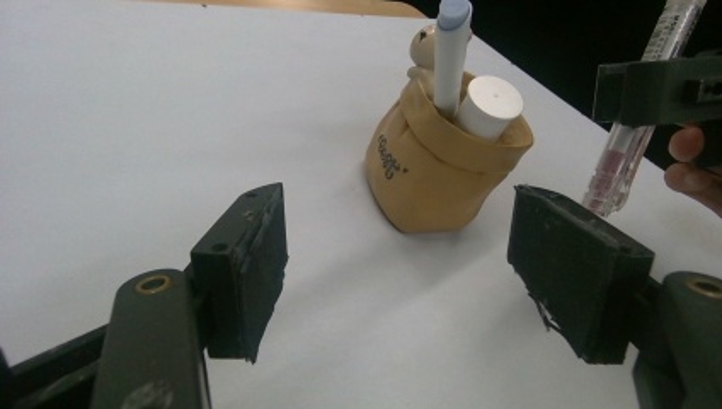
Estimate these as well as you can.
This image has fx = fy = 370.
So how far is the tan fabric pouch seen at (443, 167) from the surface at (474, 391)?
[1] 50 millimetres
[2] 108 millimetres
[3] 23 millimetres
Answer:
[2] 108 millimetres
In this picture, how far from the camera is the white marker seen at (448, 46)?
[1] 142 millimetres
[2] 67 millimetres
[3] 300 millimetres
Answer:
[1] 142 millimetres
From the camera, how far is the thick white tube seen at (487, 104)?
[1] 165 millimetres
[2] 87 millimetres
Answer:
[1] 165 millimetres
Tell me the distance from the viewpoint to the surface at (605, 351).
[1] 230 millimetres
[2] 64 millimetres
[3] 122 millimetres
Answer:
[2] 64 millimetres
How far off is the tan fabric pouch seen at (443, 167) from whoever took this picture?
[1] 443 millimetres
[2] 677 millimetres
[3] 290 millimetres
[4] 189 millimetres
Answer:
[4] 189 millimetres
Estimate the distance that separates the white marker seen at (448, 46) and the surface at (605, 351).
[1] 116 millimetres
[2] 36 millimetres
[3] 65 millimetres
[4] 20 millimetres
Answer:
[1] 116 millimetres
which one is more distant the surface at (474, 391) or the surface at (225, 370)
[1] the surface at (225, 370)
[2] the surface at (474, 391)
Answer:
[2] the surface at (474, 391)
